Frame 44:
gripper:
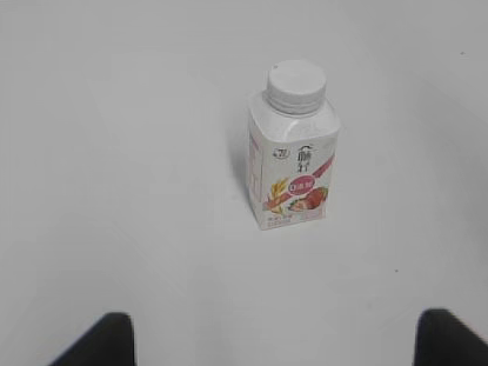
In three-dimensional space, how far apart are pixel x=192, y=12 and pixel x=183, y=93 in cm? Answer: It's about 14.3cm.
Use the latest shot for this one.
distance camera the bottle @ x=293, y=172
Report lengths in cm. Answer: The camera is 36.4cm from the bottle @ x=293, y=172.
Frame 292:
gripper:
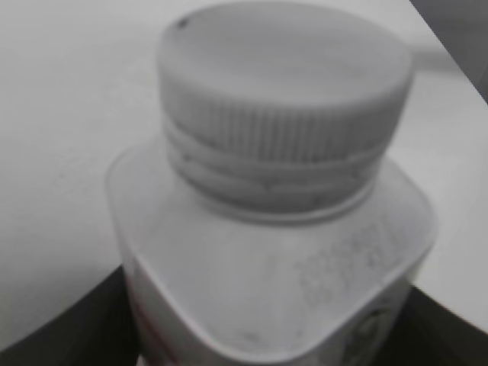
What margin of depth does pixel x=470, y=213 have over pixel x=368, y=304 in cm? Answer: I'd say 9.4cm.
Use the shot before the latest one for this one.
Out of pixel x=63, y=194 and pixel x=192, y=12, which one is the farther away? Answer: The more distant is pixel x=192, y=12.
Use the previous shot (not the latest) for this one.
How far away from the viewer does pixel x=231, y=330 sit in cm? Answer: Somewhere near 37.9cm.
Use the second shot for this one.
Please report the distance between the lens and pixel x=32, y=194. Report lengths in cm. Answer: Estimated at 17.9cm.
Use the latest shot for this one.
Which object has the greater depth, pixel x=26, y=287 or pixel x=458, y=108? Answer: That's pixel x=458, y=108.
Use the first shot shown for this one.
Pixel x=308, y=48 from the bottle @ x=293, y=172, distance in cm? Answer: Roughly 26.3cm in a straight line.
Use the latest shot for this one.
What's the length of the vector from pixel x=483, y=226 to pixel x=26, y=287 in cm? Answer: roughly 21.2cm
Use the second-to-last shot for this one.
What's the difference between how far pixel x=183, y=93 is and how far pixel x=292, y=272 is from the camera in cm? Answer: I'd say 13.6cm.
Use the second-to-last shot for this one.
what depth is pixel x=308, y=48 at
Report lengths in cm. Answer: I'd estimate 59.0cm.
